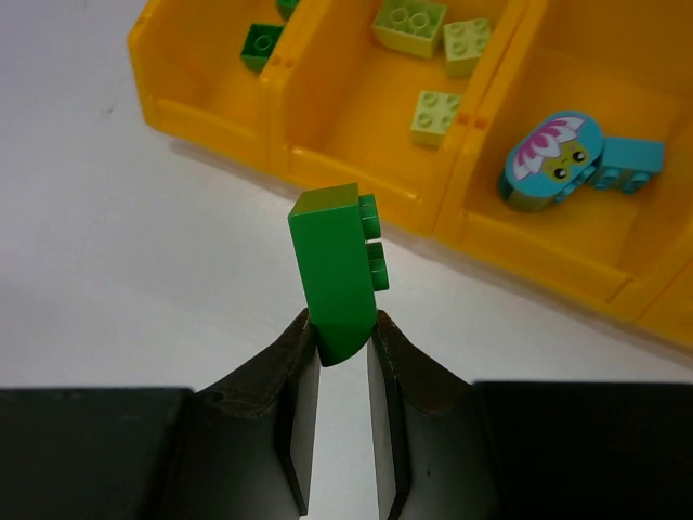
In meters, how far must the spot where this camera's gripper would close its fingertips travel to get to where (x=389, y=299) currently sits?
0.14

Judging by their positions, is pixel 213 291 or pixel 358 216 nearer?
pixel 358 216

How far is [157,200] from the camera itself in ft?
1.14

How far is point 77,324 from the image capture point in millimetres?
336

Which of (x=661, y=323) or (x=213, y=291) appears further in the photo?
(x=213, y=291)

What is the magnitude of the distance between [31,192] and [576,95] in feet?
1.48

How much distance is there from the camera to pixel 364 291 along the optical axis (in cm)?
11.9

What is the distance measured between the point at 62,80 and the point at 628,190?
481mm

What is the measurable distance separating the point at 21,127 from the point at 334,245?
429mm

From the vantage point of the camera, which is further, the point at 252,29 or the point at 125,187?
the point at 125,187

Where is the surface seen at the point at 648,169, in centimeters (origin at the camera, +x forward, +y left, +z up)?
(24.2, -17.5, 5.1)

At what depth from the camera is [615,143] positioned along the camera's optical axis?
24.8cm

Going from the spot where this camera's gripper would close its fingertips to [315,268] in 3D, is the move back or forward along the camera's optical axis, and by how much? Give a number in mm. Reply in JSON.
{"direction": "back", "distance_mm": 32}

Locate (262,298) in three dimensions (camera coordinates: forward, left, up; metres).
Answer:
(0.309, 0.058, -0.029)

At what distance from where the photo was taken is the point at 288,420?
0.07 m

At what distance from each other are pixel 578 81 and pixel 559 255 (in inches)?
5.68

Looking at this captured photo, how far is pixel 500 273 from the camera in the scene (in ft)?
0.91

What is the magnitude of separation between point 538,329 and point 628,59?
0.18 metres

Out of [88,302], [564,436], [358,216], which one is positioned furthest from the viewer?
[88,302]

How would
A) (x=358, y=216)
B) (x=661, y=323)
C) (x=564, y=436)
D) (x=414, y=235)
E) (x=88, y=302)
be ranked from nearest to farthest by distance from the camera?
1. (x=564, y=436)
2. (x=358, y=216)
3. (x=661, y=323)
4. (x=414, y=235)
5. (x=88, y=302)

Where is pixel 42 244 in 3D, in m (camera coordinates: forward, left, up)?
(0.361, 0.257, 0.012)

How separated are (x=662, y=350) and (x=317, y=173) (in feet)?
0.77

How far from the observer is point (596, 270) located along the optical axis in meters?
0.23

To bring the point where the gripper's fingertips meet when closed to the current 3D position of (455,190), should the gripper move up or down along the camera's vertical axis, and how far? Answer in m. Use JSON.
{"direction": "up", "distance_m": 0.058}

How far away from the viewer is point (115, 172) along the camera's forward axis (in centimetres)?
36.2

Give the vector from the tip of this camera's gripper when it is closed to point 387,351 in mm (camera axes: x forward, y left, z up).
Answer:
(-48, -10, -1)

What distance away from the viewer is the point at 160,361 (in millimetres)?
315
